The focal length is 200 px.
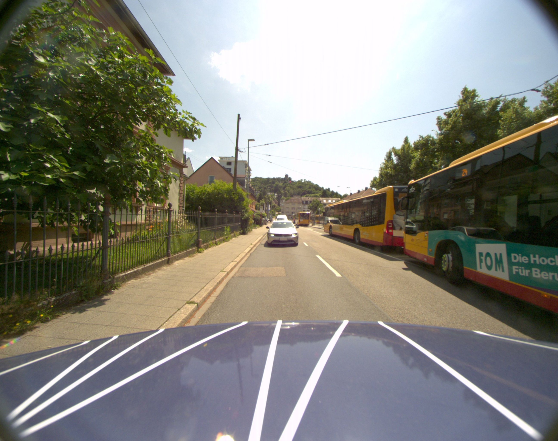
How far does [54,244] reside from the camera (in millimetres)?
5483

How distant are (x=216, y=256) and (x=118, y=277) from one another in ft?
12.4

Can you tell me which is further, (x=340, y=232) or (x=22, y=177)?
(x=340, y=232)

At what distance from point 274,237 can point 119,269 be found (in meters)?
6.99

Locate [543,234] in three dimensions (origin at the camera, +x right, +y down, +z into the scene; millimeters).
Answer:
(3663, 165, 2724)

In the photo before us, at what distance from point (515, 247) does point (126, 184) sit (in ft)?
21.1

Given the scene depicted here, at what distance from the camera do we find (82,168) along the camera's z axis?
3.70m

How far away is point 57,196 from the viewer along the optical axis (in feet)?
8.56

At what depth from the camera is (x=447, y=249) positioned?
4978 mm

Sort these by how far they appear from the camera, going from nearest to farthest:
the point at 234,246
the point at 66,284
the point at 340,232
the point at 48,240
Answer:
the point at 66,284 → the point at 48,240 → the point at 234,246 → the point at 340,232

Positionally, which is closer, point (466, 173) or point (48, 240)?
point (466, 173)

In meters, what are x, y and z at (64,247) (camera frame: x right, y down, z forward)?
(-6.31, 0.73, 5.73)

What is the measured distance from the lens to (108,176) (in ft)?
10.2

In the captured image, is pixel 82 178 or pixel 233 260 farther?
pixel 233 260

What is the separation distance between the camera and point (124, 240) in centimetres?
789

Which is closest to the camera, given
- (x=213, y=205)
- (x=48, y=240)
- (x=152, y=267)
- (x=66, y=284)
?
(x=66, y=284)

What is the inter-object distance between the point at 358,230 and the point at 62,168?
11.8 metres

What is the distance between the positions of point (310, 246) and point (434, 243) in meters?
5.47

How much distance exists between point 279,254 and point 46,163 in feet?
24.1

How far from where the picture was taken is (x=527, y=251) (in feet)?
9.34

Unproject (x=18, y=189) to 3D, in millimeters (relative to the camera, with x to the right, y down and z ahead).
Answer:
(-3110, -391, 2332)

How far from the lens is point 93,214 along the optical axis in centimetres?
321

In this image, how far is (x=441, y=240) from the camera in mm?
4900
